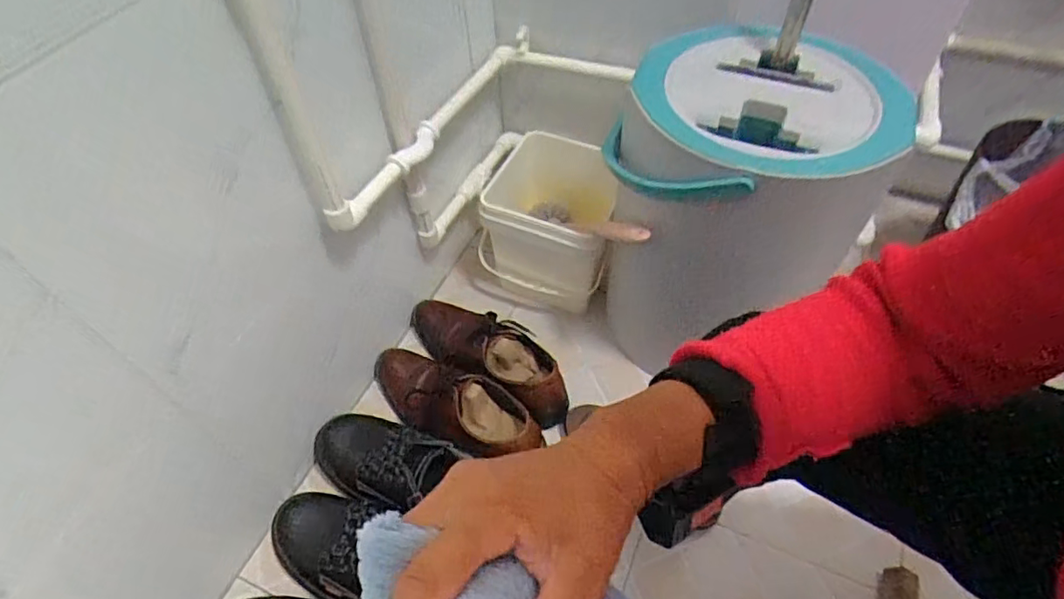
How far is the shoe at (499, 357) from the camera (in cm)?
87.0
